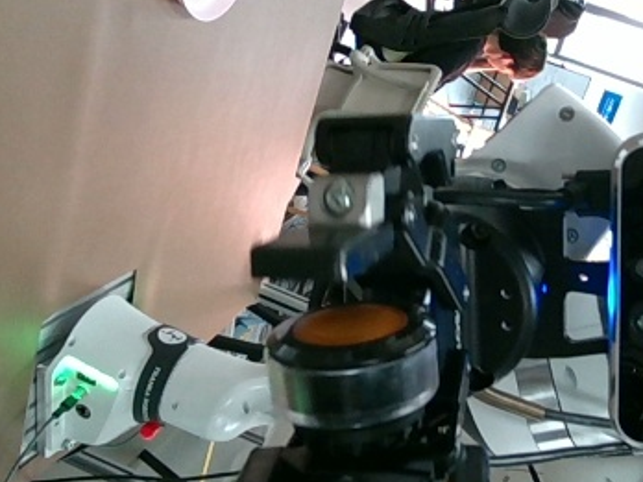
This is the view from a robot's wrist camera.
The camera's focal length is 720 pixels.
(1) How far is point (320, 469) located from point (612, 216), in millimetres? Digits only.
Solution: 119
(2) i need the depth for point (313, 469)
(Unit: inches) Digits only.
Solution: 5.6
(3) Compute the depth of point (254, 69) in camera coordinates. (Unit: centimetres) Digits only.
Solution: 123.1
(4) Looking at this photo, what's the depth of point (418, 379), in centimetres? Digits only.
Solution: 13.7
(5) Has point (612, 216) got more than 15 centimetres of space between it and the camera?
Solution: Yep.
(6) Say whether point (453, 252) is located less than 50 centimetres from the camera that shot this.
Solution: Yep.
